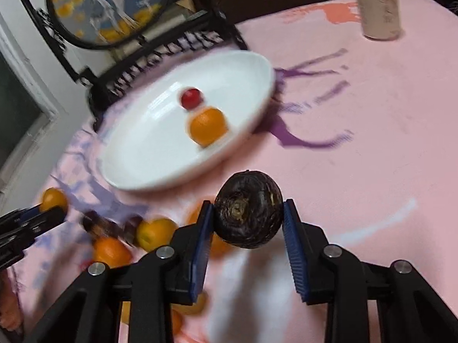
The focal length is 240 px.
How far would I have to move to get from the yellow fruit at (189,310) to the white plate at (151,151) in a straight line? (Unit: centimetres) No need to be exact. 22cm
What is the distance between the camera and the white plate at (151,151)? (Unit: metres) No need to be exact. 0.30m
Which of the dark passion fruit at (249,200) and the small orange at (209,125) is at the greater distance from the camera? The small orange
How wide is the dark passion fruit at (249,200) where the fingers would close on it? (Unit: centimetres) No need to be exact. 3cm
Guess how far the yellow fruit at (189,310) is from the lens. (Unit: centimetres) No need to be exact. 13cm
